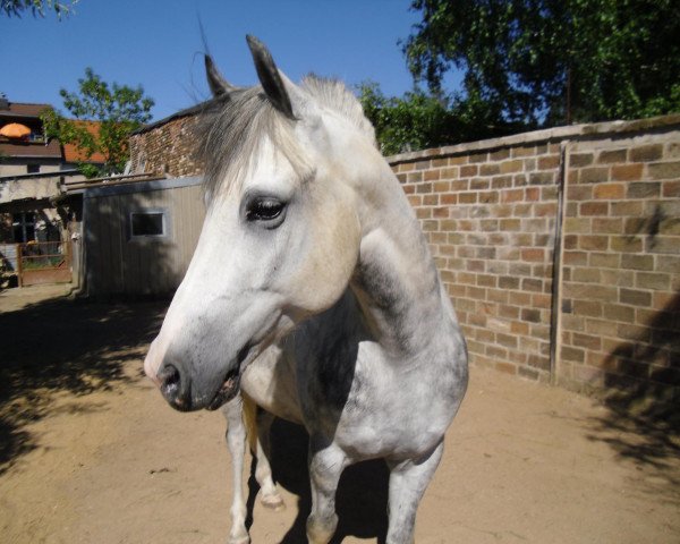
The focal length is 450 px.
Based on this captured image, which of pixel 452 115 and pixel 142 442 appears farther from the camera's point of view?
pixel 452 115

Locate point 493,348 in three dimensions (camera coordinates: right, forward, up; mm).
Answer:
(1796, 5242, -895)

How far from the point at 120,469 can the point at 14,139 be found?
36579mm

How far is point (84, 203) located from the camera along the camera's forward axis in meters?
11.4

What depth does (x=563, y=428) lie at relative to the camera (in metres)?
3.96

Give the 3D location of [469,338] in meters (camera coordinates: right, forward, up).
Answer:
(1.60, 5.52, -0.82)

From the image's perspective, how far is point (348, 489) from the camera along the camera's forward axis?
314 centimetres

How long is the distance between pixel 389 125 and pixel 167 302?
7702mm

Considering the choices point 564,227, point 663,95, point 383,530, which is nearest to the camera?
point 383,530

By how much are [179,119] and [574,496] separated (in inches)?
623

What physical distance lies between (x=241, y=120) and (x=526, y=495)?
3.11 meters

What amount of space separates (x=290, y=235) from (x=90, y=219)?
12.0m

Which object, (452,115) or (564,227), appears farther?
(452,115)

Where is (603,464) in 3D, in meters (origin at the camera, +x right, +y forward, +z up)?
(2.02, 3.44, -1.47)

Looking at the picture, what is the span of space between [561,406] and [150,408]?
4.17 meters

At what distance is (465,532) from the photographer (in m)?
2.71

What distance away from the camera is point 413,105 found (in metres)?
12.6

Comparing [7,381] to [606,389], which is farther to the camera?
[7,381]

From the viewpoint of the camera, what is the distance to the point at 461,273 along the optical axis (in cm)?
555

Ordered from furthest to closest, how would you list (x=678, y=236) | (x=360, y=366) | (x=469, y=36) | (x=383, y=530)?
(x=469, y=36) → (x=678, y=236) → (x=383, y=530) → (x=360, y=366)

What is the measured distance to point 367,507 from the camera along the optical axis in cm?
293

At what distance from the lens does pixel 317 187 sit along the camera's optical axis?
119 cm

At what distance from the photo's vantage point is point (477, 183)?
207 inches
